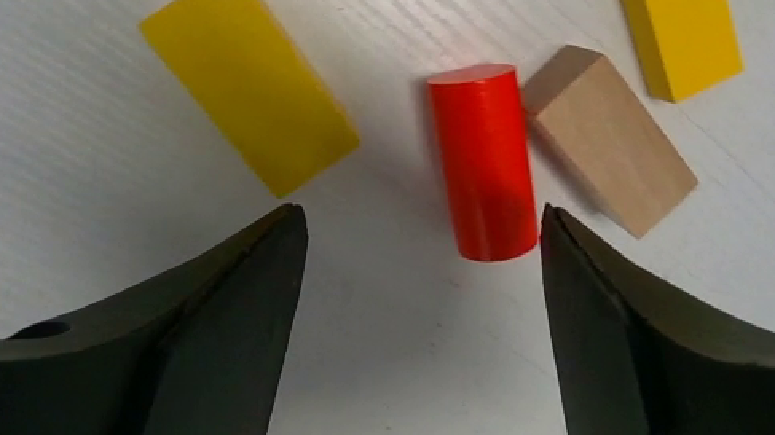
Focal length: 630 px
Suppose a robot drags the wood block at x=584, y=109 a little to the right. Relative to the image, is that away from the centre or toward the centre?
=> Away from the centre
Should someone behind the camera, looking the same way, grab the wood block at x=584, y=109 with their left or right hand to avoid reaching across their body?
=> Right
